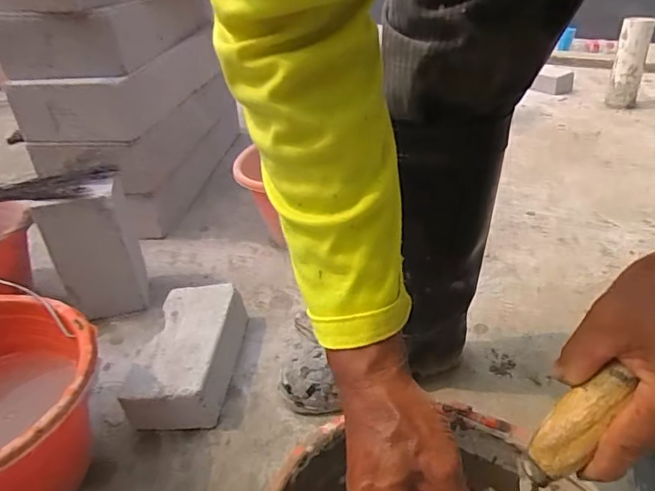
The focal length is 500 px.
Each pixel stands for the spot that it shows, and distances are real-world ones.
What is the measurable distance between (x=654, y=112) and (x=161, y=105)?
1511 mm

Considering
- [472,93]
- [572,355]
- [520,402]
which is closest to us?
[572,355]

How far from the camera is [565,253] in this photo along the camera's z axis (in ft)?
2.823

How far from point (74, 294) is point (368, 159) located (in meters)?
0.628

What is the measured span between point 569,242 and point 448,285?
46.8 centimetres

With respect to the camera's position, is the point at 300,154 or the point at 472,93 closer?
the point at 300,154

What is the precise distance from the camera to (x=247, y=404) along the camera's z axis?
0.630m

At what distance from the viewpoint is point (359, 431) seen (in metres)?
0.291

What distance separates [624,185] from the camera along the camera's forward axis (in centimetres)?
113.3

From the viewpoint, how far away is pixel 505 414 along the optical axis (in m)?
0.598

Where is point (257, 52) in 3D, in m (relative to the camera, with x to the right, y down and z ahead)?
(-0.036, -0.100, 0.263)

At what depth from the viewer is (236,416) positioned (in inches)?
24.40

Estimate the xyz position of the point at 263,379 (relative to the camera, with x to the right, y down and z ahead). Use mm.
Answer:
(-83, 175, 660)

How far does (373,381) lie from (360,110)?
158 mm

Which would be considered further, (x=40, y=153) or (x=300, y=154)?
(x=40, y=153)

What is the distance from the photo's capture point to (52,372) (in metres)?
0.615

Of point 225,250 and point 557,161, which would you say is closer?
point 225,250

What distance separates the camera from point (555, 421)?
0.268 m

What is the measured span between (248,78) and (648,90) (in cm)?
220.1

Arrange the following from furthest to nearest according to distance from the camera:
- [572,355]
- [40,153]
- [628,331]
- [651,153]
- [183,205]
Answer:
[651,153] > [183,205] > [40,153] > [572,355] > [628,331]

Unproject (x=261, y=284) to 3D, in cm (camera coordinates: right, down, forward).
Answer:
(-10.7, 6.4, 83.0)

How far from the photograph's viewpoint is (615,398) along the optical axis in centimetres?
25.5

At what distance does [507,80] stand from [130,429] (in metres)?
0.565
